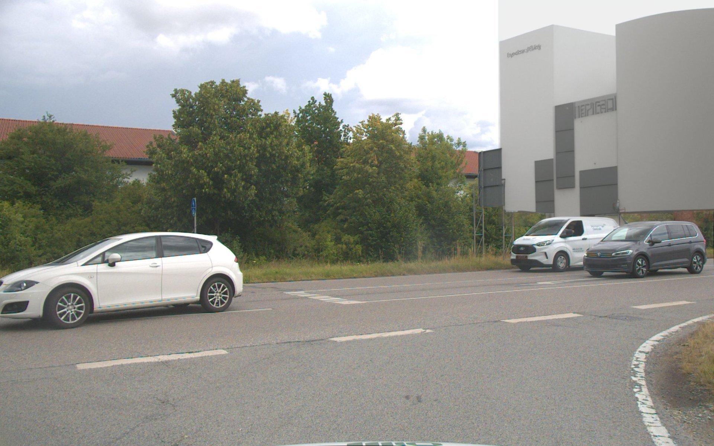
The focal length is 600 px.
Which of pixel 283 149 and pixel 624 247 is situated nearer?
pixel 624 247

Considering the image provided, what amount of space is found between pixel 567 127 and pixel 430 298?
31.2 metres

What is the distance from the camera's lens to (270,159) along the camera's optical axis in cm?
2690

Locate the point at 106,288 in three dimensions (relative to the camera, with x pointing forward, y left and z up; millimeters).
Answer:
(9765, 4165, -1072)

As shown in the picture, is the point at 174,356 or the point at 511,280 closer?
the point at 174,356

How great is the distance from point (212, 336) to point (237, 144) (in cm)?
1844

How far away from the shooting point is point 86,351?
729cm

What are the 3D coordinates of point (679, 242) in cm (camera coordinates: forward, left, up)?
(1880, -990, -68)

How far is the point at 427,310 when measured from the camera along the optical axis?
1071 cm

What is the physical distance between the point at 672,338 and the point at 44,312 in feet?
30.0

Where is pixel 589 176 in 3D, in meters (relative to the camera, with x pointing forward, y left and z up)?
(38.42, -14.48, 2.60)

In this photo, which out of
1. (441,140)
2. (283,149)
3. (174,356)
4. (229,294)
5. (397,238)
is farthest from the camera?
(441,140)

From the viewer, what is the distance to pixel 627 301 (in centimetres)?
1134

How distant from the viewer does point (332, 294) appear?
1403 cm

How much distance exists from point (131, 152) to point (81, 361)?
126 feet

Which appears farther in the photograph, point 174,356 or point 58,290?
point 58,290

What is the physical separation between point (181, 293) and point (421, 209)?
22.6 m

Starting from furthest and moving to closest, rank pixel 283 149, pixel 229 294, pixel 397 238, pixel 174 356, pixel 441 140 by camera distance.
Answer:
pixel 441 140 → pixel 397 238 → pixel 283 149 → pixel 229 294 → pixel 174 356

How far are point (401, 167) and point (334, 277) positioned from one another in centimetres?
1331

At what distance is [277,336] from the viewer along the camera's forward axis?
26.5 ft

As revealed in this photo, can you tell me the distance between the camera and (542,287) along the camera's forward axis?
48.6 feet

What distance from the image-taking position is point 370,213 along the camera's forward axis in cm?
2994

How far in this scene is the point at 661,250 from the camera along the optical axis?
18489 millimetres
